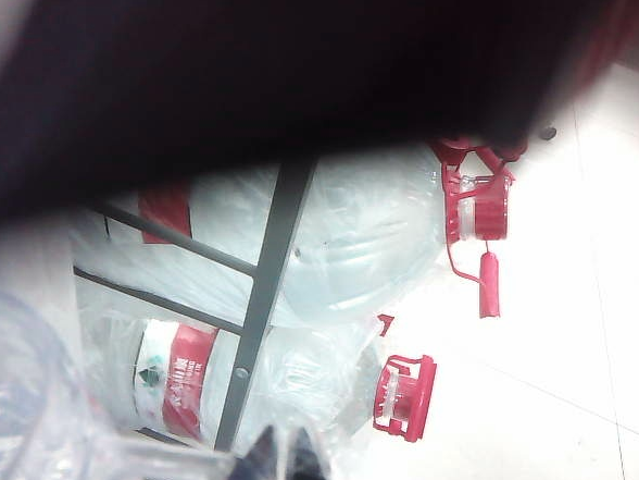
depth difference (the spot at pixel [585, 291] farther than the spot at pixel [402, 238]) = 779 millimetres
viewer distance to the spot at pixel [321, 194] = 382 millimetres
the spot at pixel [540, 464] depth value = 842 millimetres
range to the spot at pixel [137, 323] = 598 millimetres
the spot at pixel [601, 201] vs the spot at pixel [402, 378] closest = the spot at pixel [402, 378]
